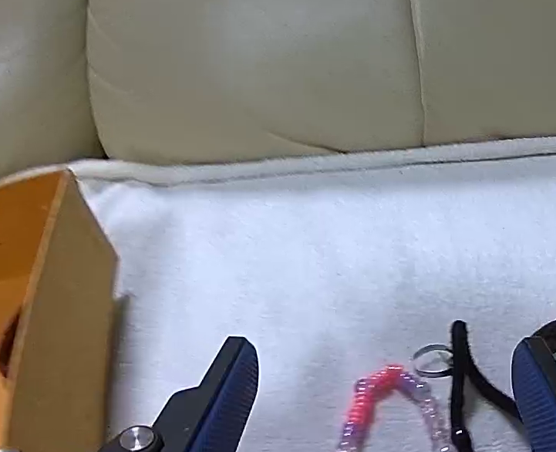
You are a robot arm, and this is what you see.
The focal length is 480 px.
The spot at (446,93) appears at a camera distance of 27.9 cm.
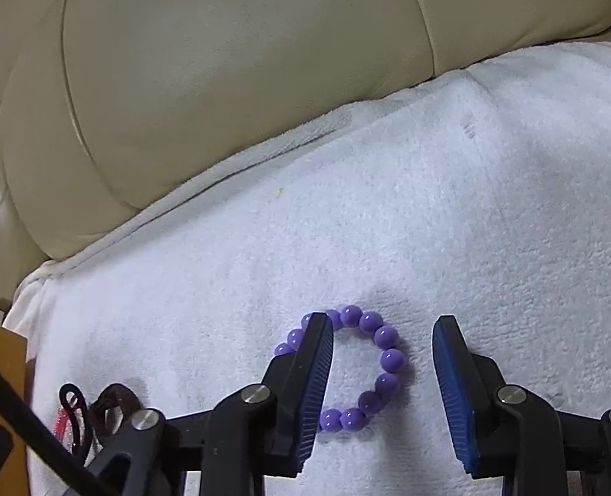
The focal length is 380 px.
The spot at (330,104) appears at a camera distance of 23.8 cm.
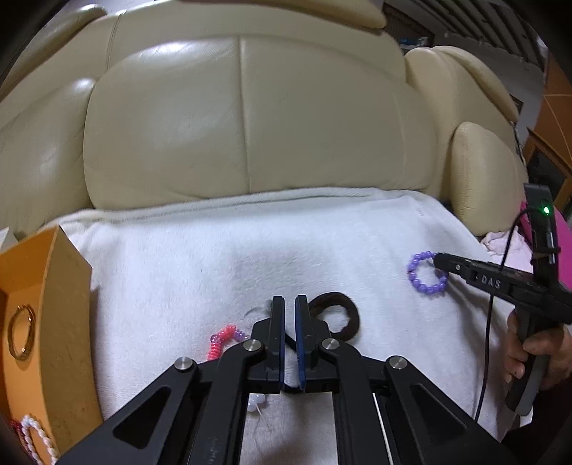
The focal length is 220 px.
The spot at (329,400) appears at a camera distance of 12.0 cm.
